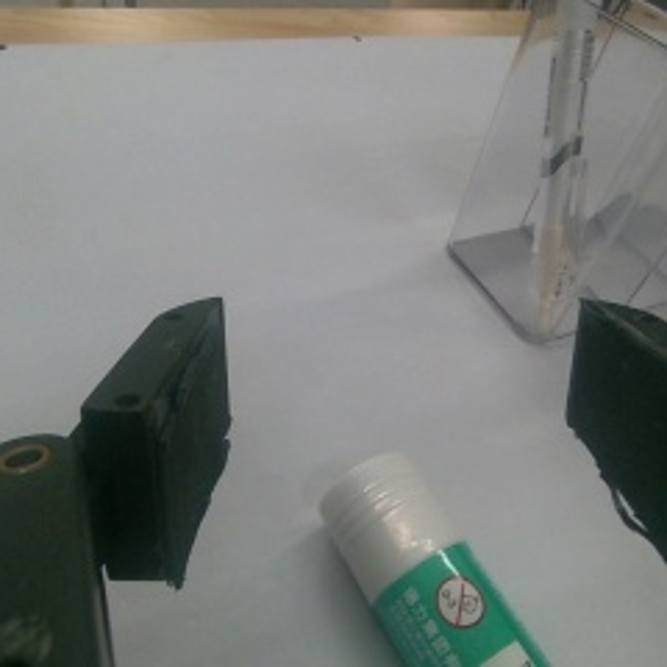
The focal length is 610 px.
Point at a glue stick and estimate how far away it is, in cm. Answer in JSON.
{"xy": [451, 626], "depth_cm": 11.9}
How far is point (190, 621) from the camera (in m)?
0.134
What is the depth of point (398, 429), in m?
0.180
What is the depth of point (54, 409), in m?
0.164
